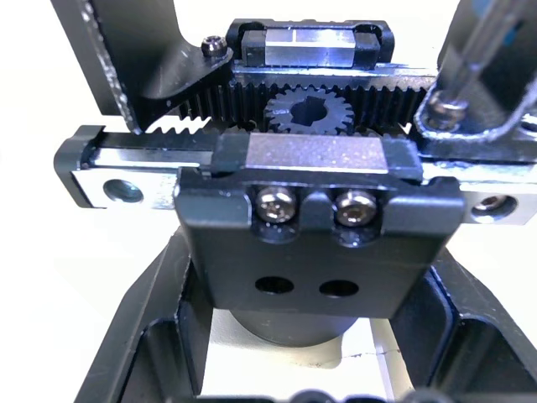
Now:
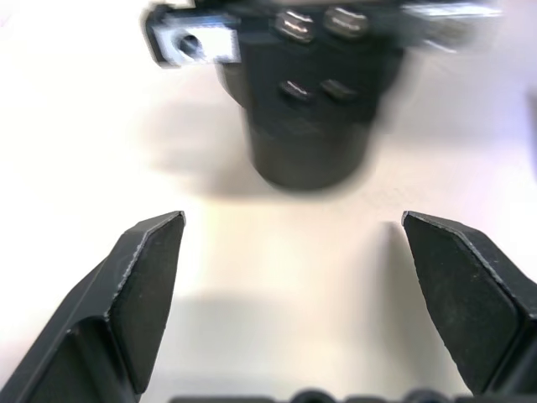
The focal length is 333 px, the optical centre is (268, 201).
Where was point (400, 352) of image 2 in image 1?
out of view
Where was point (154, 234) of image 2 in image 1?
on the gripper
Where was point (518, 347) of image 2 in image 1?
on the gripper
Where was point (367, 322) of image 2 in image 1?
out of view
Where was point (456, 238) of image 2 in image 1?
on the gripper
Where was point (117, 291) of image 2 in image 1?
on the gripper
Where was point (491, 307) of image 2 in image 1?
on the gripper
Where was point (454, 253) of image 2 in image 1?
on the gripper
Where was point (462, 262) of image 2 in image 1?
on the gripper
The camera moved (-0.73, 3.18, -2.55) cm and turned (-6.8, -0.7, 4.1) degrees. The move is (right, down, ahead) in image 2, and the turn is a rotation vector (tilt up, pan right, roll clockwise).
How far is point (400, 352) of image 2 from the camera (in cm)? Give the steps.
In image 1: out of view, so can't triangulate
Estimated depth ≈ 8.8 cm
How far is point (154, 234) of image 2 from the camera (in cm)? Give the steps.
In image 1: it moves with the camera, so can't triangulate
Estimated depth ≈ 7.6 cm
